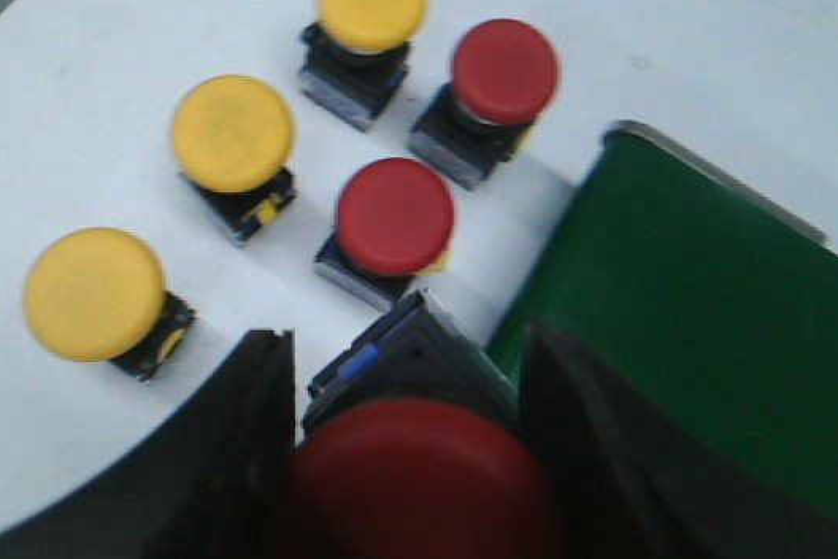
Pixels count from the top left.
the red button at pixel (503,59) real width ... 3.6 cm
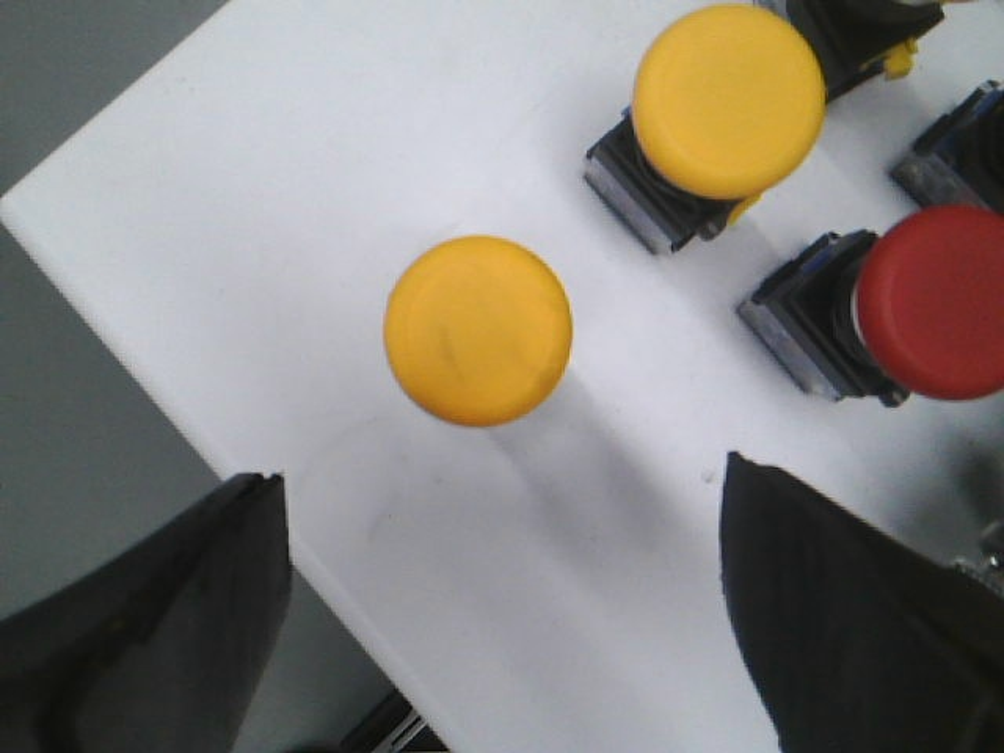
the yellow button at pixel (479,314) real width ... 3.8 cm
